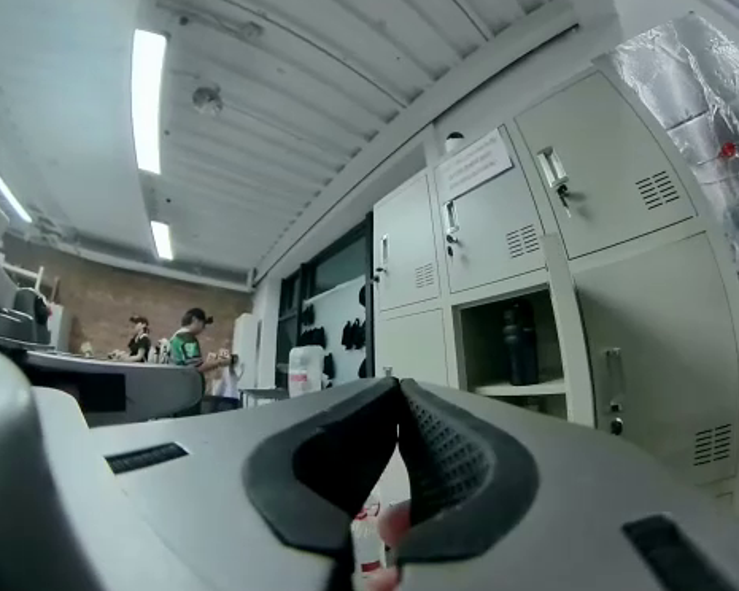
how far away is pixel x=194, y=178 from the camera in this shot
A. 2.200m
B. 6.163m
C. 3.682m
A. 2.200m
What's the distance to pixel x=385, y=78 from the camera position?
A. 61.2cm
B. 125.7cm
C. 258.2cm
B. 125.7cm
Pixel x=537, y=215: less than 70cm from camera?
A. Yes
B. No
A. Yes
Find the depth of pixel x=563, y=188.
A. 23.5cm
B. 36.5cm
B. 36.5cm
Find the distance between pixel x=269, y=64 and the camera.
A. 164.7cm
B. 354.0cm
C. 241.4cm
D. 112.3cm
D. 112.3cm
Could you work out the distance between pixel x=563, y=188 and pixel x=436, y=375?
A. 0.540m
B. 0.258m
A. 0.540m
